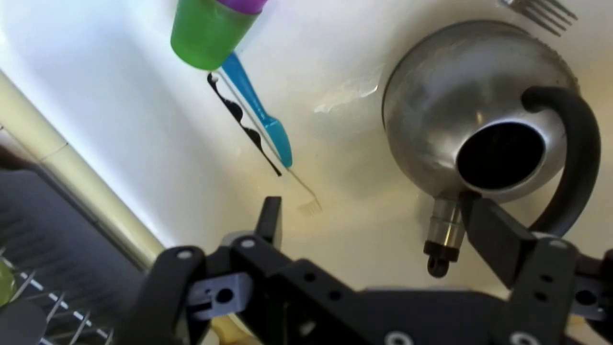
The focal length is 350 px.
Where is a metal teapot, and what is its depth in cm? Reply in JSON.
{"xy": [477, 142], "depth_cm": 32.4}
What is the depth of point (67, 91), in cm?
31.0
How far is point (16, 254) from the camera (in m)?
0.32
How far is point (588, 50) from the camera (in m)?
0.38
